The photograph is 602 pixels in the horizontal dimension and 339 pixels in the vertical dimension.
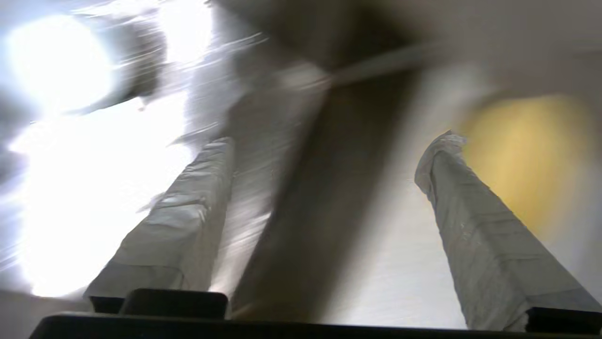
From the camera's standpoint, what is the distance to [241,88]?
42.7 cm

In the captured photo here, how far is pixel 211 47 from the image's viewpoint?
407 millimetres

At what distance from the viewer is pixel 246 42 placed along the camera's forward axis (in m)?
0.419

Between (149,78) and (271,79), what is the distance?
6.32 inches

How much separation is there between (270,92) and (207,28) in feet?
0.386

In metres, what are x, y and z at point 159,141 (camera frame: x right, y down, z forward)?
(-0.187, -0.038, 0.394)

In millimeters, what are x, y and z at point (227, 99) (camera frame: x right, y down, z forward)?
(-105, -100, 422)

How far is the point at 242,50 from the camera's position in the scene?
1.378 feet

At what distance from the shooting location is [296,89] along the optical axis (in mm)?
451

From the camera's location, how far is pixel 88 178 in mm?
371

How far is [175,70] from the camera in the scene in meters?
0.395

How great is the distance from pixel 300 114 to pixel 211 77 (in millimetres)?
135

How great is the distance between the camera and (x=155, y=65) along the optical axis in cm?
38.6
